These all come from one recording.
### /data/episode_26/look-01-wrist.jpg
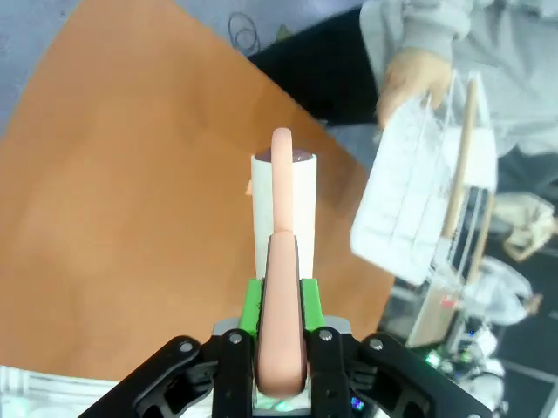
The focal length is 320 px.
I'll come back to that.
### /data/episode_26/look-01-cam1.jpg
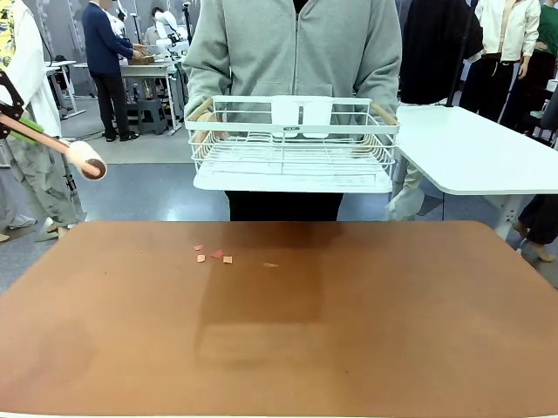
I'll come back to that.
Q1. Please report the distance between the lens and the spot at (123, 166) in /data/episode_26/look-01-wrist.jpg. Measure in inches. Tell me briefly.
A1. Depth: 15.4 inches.

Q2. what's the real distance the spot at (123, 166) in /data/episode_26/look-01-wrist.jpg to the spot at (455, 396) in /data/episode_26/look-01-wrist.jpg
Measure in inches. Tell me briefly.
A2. I get 17.0 inches.

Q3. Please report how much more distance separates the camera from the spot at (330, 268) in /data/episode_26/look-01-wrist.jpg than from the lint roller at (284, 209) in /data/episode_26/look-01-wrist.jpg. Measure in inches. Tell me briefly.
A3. That's about 24.5 inches.

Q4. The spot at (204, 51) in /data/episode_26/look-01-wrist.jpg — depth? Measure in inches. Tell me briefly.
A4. Somewhere near 17.3 inches.

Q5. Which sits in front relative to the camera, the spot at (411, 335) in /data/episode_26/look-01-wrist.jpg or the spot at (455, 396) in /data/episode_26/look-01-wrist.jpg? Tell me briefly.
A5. The spot at (455, 396) in /data/episode_26/look-01-wrist.jpg.

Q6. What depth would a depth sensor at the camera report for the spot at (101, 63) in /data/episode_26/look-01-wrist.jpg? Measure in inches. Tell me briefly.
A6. I'd say 13.2 inches.

